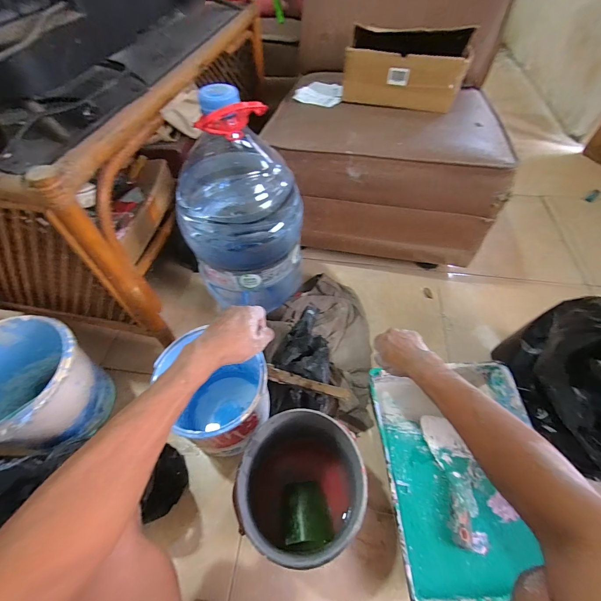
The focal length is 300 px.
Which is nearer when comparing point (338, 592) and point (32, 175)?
point (32, 175)

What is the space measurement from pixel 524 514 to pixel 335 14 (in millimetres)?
1072

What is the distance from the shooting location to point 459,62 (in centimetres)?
61.3

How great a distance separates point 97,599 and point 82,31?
644 mm

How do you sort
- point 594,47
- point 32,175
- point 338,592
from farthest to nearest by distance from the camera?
point 594,47, point 338,592, point 32,175

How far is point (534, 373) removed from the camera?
0.58 m

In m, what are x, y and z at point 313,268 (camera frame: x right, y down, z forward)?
(0.038, -0.090, 0.860)

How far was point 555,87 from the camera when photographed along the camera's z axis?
127.7cm

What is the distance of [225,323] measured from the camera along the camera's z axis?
0.37 meters

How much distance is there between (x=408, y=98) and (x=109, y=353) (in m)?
0.91

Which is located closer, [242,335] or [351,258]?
[242,335]

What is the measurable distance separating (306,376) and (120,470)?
0.38m

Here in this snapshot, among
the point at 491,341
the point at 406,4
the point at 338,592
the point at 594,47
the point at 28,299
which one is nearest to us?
the point at 338,592

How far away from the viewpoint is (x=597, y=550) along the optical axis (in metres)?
0.20

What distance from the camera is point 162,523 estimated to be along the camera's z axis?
0.52 m

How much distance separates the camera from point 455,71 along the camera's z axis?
62.4cm

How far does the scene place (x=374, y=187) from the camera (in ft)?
2.15

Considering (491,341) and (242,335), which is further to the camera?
(491,341)

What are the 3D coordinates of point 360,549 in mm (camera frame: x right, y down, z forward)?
(100, 414, 505)

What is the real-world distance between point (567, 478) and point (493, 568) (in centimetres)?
36.4

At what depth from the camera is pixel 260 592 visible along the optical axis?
47.3 centimetres

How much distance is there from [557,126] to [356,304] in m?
1.11

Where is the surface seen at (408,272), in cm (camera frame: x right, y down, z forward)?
(30.1, -7.9, 84.4)
